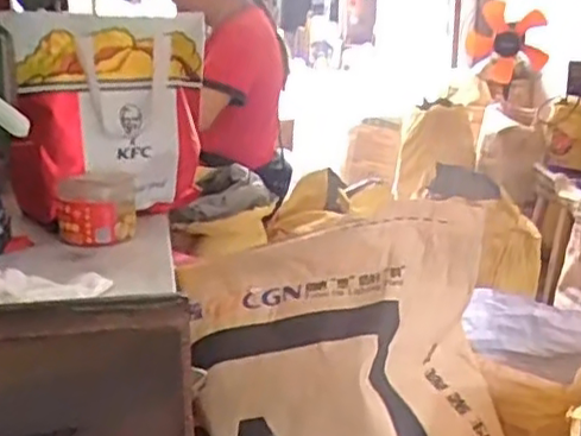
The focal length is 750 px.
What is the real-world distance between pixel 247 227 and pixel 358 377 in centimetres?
75.1

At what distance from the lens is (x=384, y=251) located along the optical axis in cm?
87.1

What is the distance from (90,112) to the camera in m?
0.994

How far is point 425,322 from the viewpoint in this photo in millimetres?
918

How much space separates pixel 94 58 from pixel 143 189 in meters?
0.191

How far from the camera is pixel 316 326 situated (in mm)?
868

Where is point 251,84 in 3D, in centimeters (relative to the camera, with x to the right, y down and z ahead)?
(-9.6, -32.6, 183.6)

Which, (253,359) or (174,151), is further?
(174,151)

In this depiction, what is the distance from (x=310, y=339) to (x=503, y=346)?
1.704ft

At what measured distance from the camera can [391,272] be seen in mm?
856

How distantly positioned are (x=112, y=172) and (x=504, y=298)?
665 millimetres

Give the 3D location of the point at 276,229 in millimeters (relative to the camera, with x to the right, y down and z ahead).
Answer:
(-33, 28, 1753)

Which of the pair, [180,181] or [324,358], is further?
[180,181]

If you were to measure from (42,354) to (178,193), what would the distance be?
2.028 feet

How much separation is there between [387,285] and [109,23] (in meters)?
0.502

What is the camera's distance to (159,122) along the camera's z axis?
3.424 ft

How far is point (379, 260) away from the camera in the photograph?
34.19 inches

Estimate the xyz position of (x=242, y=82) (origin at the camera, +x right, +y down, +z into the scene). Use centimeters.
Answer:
(-11.7, -33.3, 184.2)

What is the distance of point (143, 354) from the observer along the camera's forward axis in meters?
0.512

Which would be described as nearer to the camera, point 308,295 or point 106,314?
point 106,314

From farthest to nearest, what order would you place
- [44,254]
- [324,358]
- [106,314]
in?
[44,254] > [324,358] > [106,314]

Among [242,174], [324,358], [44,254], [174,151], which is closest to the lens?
[324,358]

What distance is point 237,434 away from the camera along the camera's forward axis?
2.802 ft
